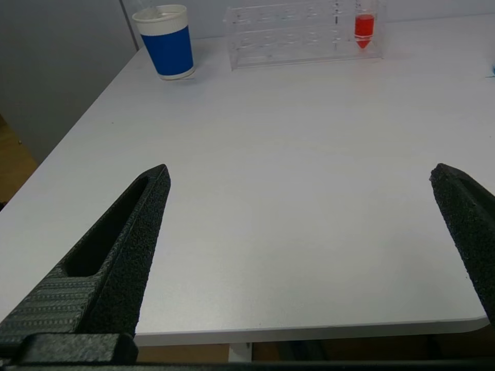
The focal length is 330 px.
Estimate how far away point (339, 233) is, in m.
0.268
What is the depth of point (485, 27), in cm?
60.3
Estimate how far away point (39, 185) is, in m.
0.352
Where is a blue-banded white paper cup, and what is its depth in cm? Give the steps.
Position in the image: (163, 29)
Endpoints: (146, 45), (190, 39)
Span in pixels = √((190 − 146)² + (45 − 39)²) = 44 px
Real span ≈ 6.5 cm
Depth = focal length × real span / span in pixels = 330 × 6.5 / 44 = 48.8 cm
